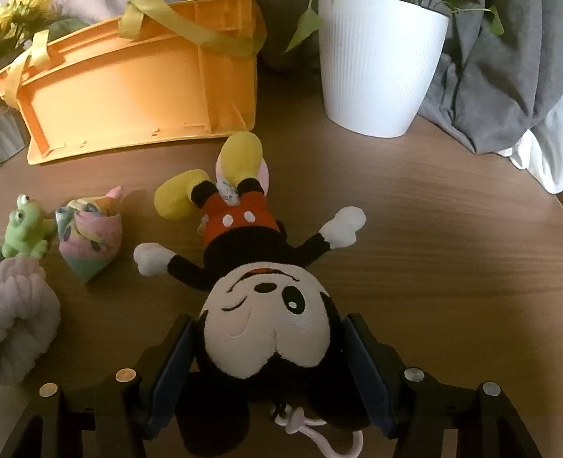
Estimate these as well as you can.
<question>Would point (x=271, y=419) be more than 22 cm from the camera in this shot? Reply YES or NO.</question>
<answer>NO</answer>
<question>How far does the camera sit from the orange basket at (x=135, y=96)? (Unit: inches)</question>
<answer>Roughly 8.8 in</answer>
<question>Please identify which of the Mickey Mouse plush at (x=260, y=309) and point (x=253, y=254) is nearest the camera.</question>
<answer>The Mickey Mouse plush at (x=260, y=309)</answer>
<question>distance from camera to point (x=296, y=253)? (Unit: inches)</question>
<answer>Roughly 5.4 in</answer>
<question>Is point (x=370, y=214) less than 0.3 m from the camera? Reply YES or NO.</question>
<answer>YES</answer>
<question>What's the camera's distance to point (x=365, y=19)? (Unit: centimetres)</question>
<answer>Roughly 19.0 cm</answer>
